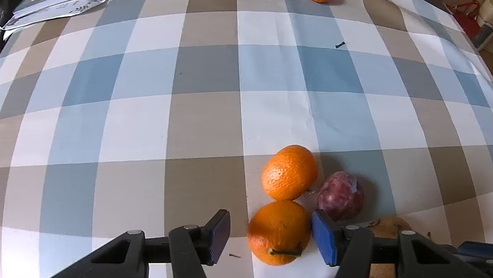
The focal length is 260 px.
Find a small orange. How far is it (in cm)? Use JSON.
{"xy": [278, 234], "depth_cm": 14.8}
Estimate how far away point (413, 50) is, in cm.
30.4
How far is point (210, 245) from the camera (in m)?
0.103
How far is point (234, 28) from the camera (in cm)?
26.5
